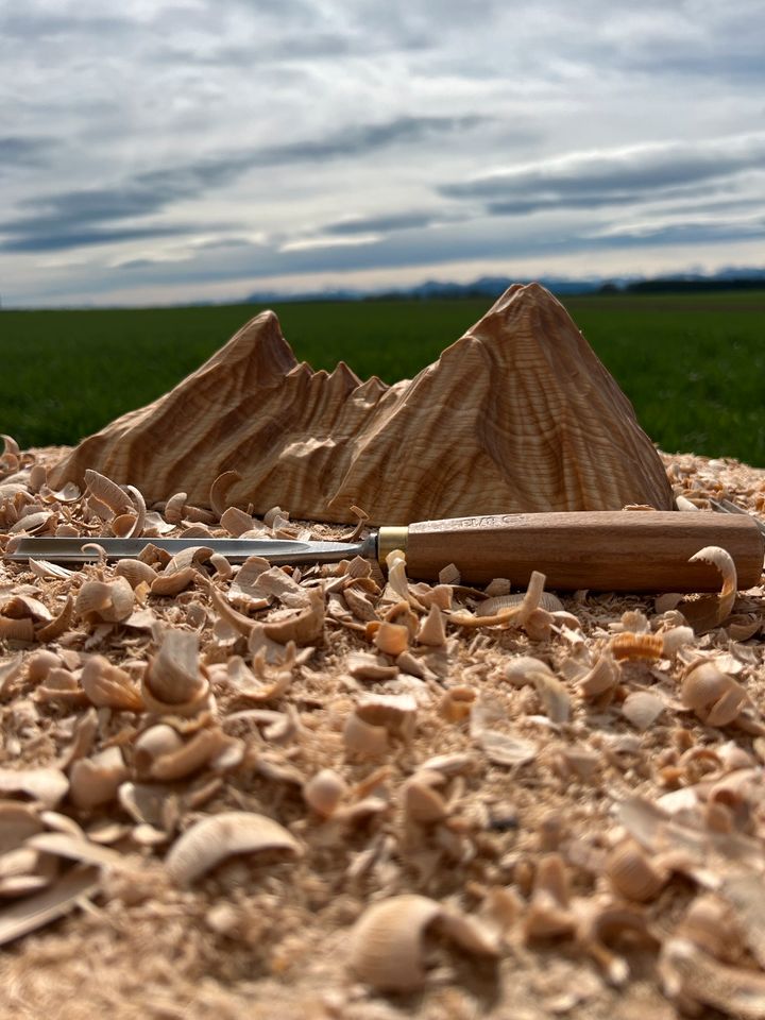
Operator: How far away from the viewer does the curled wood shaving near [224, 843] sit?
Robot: 26.0 cm
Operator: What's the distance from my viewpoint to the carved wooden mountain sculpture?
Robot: 44.8 cm
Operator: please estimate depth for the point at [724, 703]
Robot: 30.7 cm
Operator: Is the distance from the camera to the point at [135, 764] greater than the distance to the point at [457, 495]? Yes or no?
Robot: no
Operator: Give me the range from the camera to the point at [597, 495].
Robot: 42.7 cm
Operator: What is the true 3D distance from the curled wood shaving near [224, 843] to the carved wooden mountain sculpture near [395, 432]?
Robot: 21.1 cm
